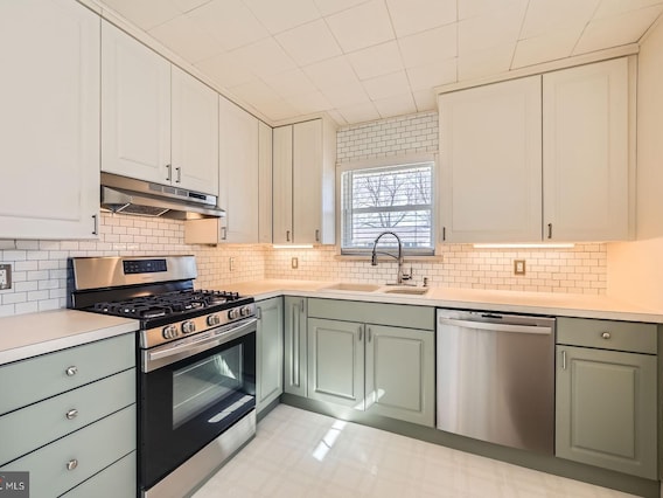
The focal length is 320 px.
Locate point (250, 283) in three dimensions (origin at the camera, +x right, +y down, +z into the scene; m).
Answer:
(-0.80, 0.34, 3.09)

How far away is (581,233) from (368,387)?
175 cm

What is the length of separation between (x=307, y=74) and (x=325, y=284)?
1739mm

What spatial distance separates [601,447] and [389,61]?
2.56m

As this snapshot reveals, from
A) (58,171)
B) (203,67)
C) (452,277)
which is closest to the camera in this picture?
(58,171)

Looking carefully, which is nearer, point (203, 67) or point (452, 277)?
point (203, 67)

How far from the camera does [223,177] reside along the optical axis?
96.5 inches

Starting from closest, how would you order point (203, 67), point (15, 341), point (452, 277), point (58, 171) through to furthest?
1. point (15, 341)
2. point (58, 171)
3. point (203, 67)
4. point (452, 277)

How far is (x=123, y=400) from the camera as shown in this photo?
1372 millimetres

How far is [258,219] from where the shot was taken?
114 inches

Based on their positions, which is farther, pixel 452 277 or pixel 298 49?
pixel 452 277

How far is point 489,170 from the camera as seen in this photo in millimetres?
2305

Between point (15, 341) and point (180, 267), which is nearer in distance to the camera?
point (15, 341)

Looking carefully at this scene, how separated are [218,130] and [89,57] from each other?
93 cm

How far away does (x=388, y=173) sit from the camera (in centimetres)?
306

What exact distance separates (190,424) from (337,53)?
2295 millimetres

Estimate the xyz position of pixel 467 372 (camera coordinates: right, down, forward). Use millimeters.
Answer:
(858, 780, 2043)

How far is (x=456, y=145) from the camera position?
240 cm

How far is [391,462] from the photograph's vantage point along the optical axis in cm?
198

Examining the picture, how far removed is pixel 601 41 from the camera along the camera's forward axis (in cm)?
191

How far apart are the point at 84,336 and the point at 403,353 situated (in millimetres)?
1806

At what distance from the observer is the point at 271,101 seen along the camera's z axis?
2.60m

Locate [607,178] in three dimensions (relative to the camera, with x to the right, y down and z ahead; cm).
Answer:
(171, -44, 204)
